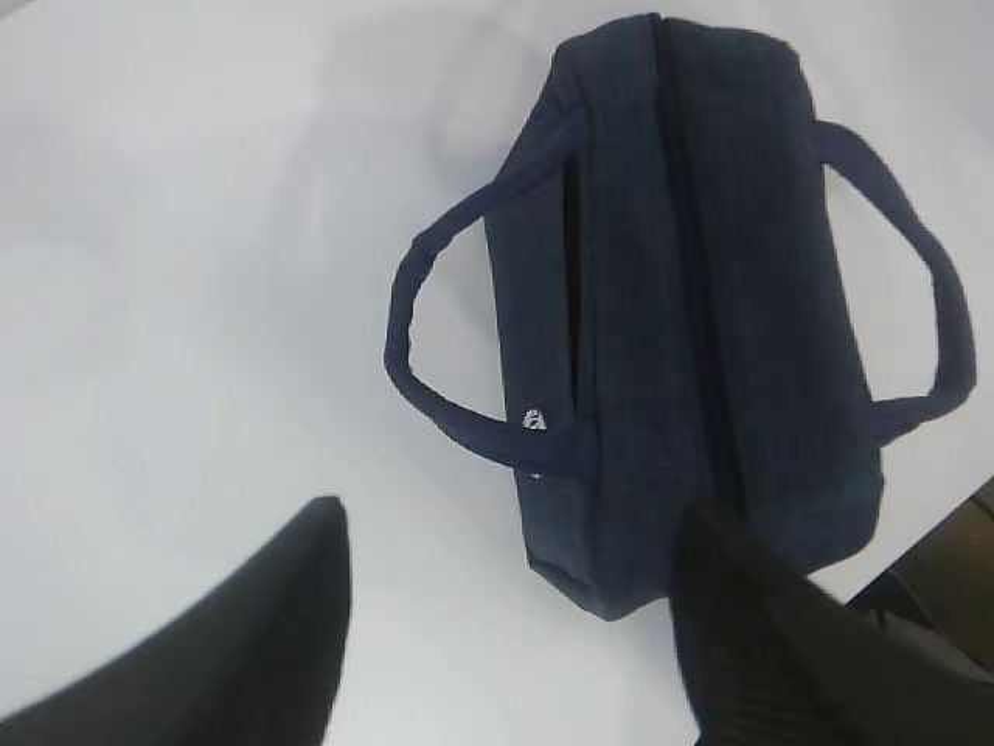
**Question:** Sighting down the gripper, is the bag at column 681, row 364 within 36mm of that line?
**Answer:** No.

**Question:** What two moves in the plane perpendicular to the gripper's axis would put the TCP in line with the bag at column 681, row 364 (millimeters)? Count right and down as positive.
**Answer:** (69, 42)

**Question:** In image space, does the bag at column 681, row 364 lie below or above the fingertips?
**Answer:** Above.

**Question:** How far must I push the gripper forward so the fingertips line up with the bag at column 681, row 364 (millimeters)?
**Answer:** 179

